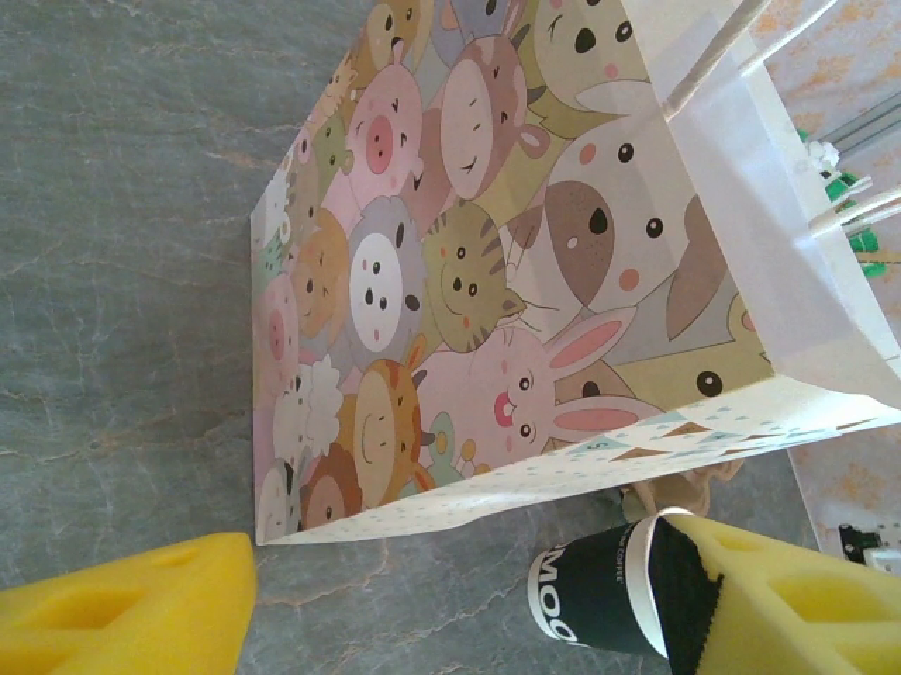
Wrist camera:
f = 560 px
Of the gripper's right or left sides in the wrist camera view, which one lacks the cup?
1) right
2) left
2
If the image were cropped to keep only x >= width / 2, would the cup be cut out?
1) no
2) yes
1
